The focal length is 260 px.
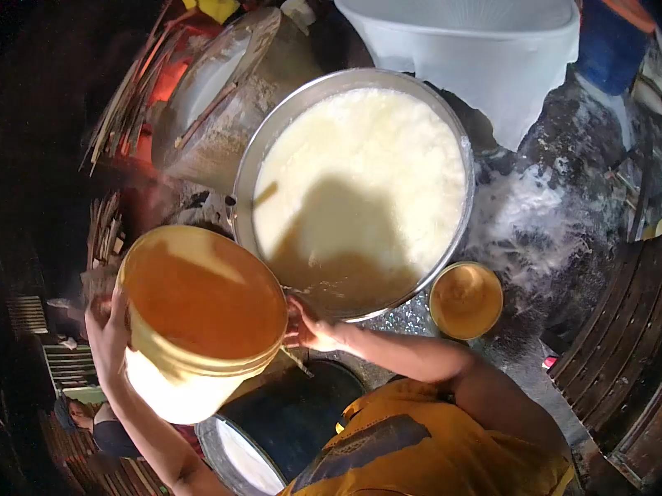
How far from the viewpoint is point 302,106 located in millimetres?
865

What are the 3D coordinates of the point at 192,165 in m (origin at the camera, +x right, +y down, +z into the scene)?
(-0.739, -0.440, 1.164)

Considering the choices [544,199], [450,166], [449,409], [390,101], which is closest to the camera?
[449,409]

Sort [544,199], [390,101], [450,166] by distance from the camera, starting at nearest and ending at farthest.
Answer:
[450,166], [390,101], [544,199]

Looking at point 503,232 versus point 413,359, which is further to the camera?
point 503,232

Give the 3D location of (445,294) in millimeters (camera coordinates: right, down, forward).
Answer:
(605, 243, 1244)

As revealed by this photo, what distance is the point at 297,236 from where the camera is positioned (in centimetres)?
83.1

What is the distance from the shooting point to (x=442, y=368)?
1.108ft

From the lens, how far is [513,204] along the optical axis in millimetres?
1129

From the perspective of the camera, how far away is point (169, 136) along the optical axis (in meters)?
1.474

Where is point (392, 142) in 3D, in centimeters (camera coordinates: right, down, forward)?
(18.2, -31.4, 70.1)

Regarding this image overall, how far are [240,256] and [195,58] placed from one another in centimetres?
192.7

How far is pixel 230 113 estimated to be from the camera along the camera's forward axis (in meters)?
1.003

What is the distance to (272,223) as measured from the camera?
88.2 centimetres

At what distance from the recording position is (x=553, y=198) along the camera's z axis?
1.007m

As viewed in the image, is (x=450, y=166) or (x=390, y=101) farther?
(x=390, y=101)

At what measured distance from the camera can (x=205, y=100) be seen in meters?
1.546

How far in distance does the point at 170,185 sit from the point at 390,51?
8.627 ft

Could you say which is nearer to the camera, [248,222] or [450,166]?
[450,166]

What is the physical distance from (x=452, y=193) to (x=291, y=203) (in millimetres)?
512

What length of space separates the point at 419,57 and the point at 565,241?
125.0 centimetres

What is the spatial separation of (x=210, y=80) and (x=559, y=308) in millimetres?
2835

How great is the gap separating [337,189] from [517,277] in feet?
3.554
